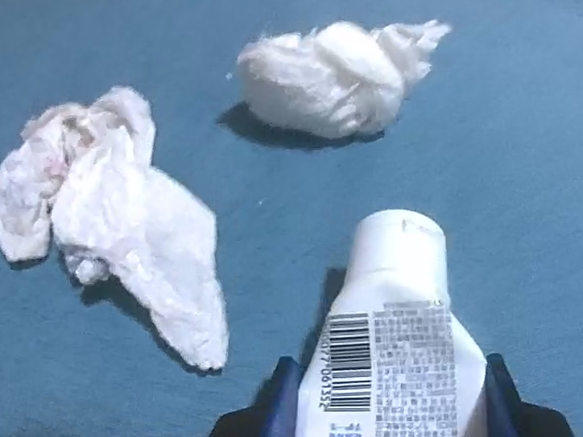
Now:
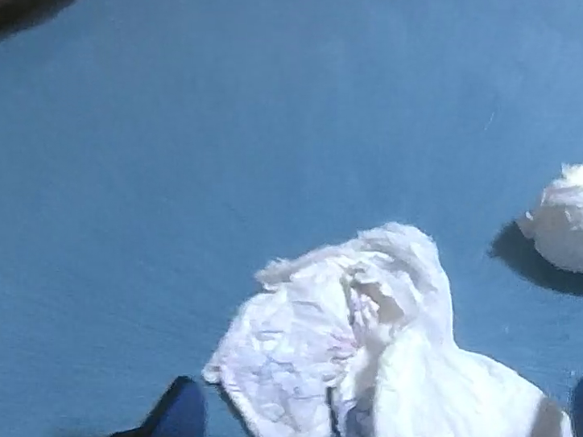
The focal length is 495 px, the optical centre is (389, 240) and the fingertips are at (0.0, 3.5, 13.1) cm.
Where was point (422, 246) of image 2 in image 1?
[133, 102]
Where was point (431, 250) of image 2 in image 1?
[141, 105]
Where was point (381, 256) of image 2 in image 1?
[105, 113]
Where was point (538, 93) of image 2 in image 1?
[327, 7]
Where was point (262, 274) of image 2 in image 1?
[24, 132]
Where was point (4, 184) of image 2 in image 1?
out of view
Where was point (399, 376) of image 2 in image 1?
[79, 180]
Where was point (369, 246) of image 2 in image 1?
[99, 107]
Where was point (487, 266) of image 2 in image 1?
[212, 127]
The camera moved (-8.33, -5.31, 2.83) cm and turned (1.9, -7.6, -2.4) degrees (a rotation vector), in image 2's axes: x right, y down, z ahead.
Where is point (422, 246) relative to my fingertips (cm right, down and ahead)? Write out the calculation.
Same point in image 1: (133, 102)
Lens distortion: too large to triangulate
Depth ≈ 15.2 cm
Right of the camera = (x - centre x) · depth / focal length = (422 - 389) · 15.2 / 495 = 1.0 cm
Down from the camera = (y - centre y) · depth / focal length = (246 - 240) · 15.2 / 495 = 0.2 cm
From the fingertips = (right, down, depth) - fingertips = (1.0, 0.2, 15.2) - (0.0, 3.5, 13.1) = (1.0, -3.3, 2.1) cm
Between the fingers? no
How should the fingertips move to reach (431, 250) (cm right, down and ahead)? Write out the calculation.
Same point in image 1: (141, 105)
Lens distortion: too large to triangulate
Depth ≈ 15.3 cm
Right of the camera = (x - centre x) · depth / focal length = (431 - 389) · 15.3 / 495 = 1.3 cm
Down from the camera = (y - centre y) · depth / focal length = (250 - 240) · 15.3 / 495 = 0.3 cm
From the fingertips = (right, down, depth) - fingertips = (1.3, 0.3, 15.3) - (0.0, 3.5, 13.1) = (1.3, -3.2, 2.2) cm
Between the fingers? no
